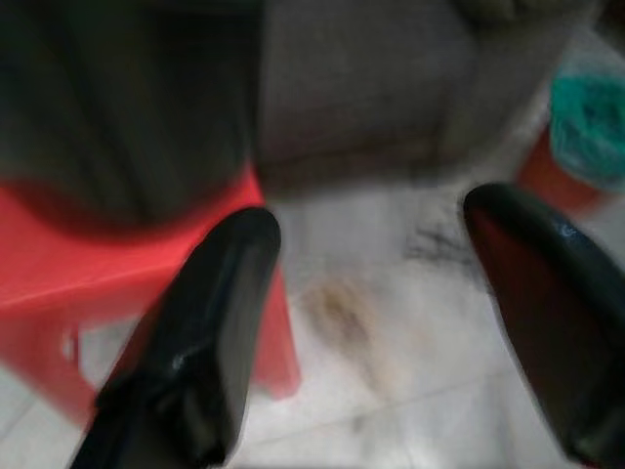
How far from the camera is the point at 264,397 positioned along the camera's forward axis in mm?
706

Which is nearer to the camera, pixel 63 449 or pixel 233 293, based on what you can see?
pixel 233 293

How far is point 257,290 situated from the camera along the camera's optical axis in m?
0.080

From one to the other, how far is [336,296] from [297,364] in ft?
0.554

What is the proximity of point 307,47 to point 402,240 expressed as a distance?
49.7cm

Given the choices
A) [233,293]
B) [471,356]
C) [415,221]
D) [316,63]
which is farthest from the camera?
[415,221]

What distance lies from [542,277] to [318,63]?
584 millimetres

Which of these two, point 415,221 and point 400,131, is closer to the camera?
point 400,131

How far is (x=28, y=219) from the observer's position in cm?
32.8

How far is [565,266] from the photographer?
0.066 m

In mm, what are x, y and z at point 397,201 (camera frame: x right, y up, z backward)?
(208, 70, -979)

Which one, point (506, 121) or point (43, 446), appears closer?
point (43, 446)

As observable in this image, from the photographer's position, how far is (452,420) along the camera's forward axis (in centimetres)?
72.3

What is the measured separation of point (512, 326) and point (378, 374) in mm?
721

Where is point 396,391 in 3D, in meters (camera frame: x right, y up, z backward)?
(0.156, -0.300, -0.741)

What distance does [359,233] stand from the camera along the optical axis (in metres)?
0.918

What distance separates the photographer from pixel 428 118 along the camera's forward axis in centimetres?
79.2

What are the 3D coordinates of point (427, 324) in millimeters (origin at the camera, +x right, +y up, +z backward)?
(234, -195, -819)

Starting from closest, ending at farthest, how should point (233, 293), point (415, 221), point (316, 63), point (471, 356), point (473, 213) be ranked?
point (233, 293)
point (473, 213)
point (316, 63)
point (471, 356)
point (415, 221)

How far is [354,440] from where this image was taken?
68.7 centimetres

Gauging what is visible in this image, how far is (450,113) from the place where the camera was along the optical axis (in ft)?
2.644

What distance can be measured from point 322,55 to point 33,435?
0.749 meters

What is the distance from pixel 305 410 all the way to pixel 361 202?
1.592ft
